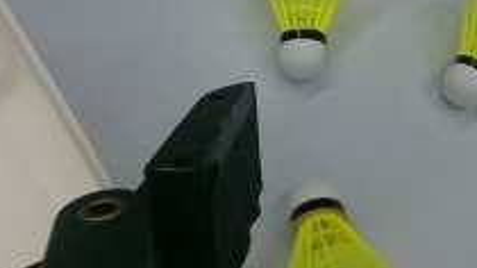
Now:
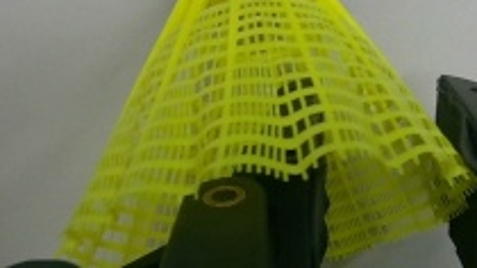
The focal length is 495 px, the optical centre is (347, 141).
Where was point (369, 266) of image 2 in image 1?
out of view
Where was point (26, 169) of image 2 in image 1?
out of view
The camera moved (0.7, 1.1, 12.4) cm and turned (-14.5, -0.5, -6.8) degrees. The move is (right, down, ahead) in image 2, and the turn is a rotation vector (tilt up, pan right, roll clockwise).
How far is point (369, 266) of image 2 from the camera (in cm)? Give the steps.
Same point in image 1: out of view, so can't triangulate
Estimated depth ≈ 11.1 cm
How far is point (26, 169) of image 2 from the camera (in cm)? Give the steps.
Same point in image 1: out of view, so can't triangulate
Estimated depth ≈ 10.0 cm
